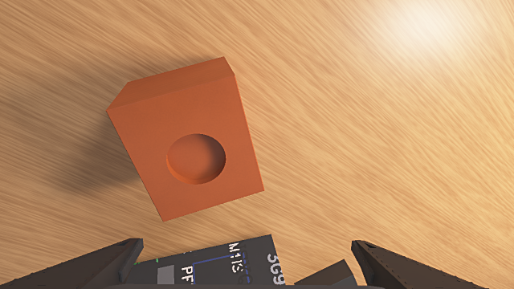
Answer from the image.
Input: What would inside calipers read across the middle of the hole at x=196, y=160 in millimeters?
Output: About 35 mm.
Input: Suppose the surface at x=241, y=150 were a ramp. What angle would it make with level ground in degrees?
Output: About 0°.
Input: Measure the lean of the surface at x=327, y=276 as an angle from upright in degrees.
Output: About 0°.
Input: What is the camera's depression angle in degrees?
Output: About 61°.
